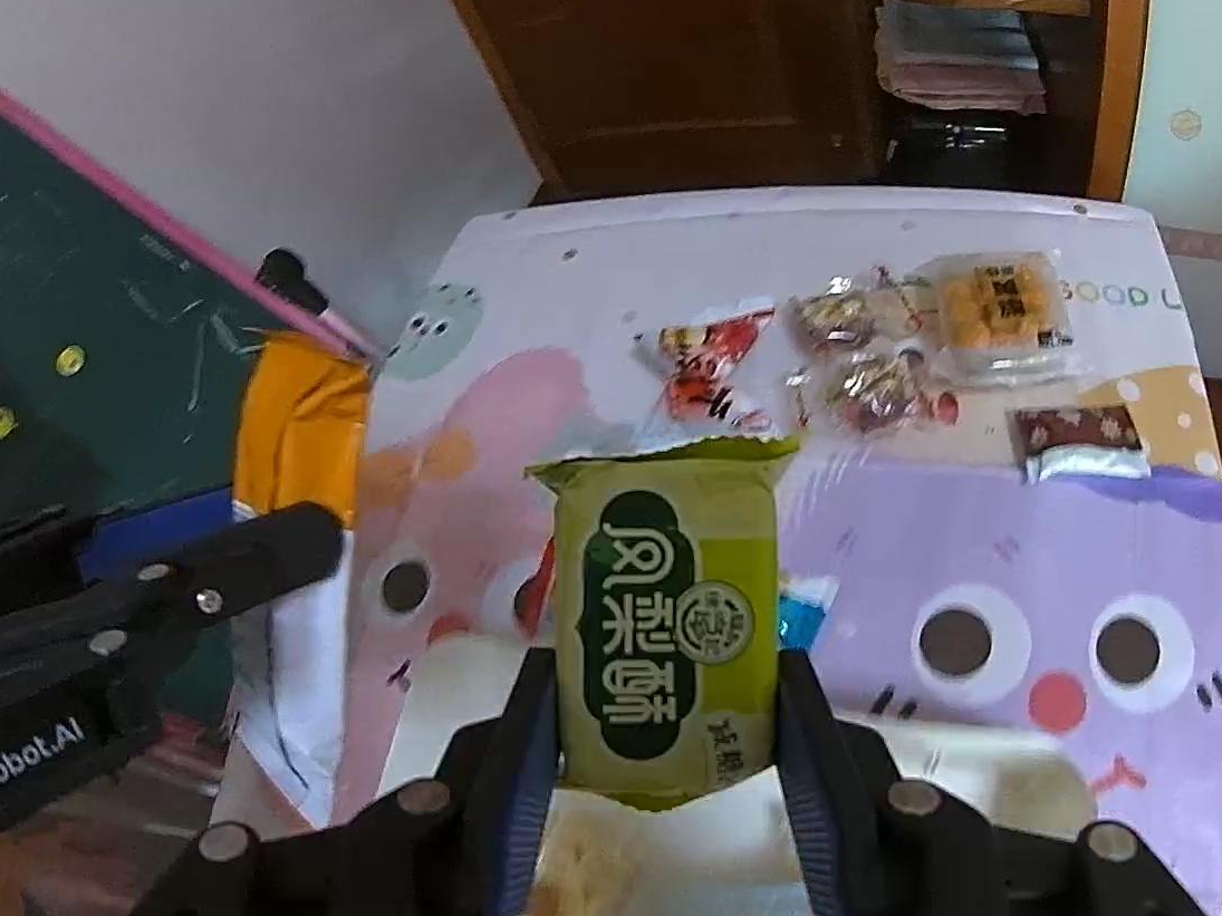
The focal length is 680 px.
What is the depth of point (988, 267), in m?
0.398
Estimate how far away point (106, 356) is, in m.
0.534
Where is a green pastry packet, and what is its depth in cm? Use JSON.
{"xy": [663, 601], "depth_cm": 11.0}
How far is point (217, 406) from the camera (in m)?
0.640
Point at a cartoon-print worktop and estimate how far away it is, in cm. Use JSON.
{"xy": [1052, 547], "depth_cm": 33.9}
